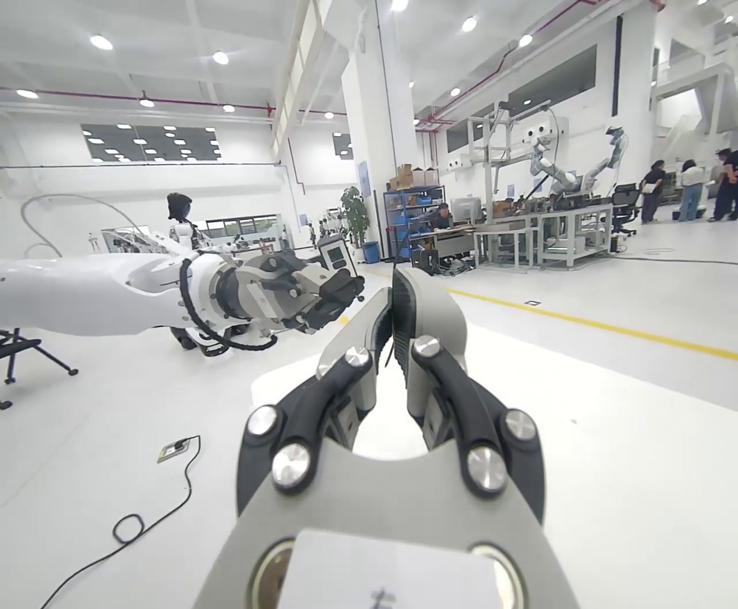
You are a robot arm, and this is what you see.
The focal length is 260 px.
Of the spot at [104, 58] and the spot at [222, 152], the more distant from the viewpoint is the spot at [222, 152].
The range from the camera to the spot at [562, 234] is 3.70 meters.
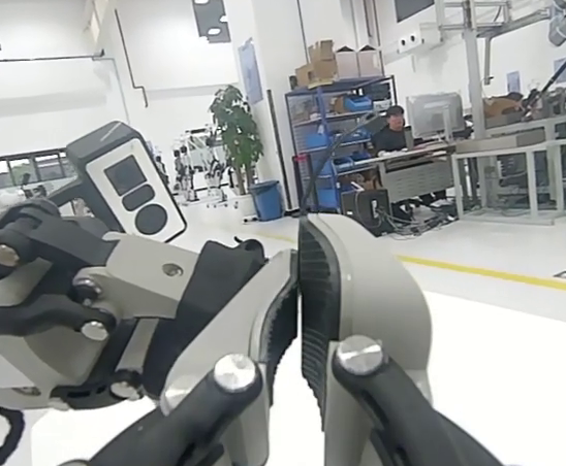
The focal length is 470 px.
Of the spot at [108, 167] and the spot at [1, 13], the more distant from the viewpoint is the spot at [1, 13].
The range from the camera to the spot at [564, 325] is 0.53 meters.
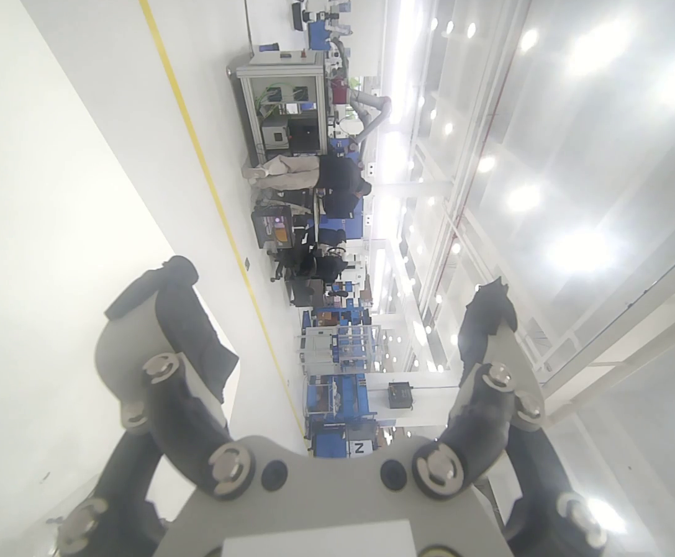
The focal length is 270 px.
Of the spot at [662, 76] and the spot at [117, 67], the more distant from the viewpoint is the spot at [662, 76].
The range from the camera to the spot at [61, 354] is 0.34 meters.
